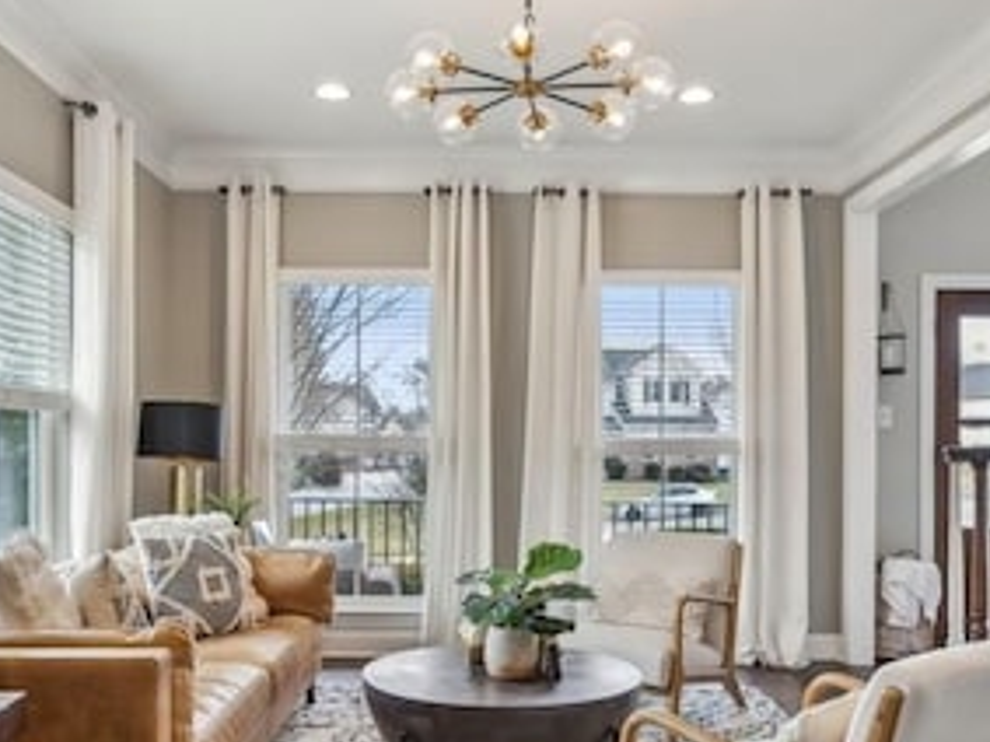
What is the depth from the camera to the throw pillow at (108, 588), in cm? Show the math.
Edge pixels: (108, 549), (108, 629)
True size across the line of sight ≈ 26.5 cm
Apparent size = 629 − 549 = 80 px
Focal length ≈ 990 px
Depth = focal length × true size ÷ apparent size = 990 × 26.5 ÷ 80 = 327.9 cm
